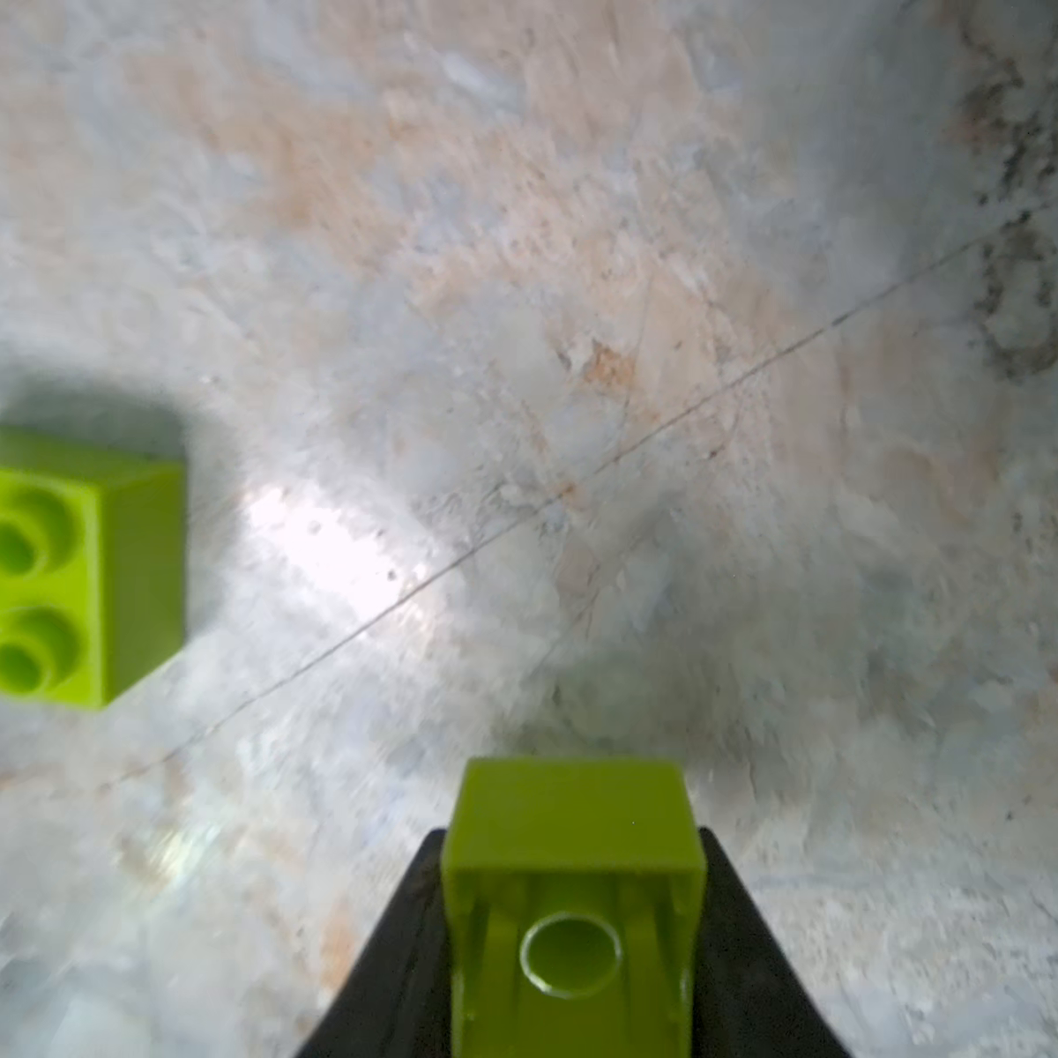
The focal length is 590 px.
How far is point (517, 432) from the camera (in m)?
0.092
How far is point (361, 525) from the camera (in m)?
0.095
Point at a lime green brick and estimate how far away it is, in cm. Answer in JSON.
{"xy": [571, 868], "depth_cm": 7.7}
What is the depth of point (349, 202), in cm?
8.3
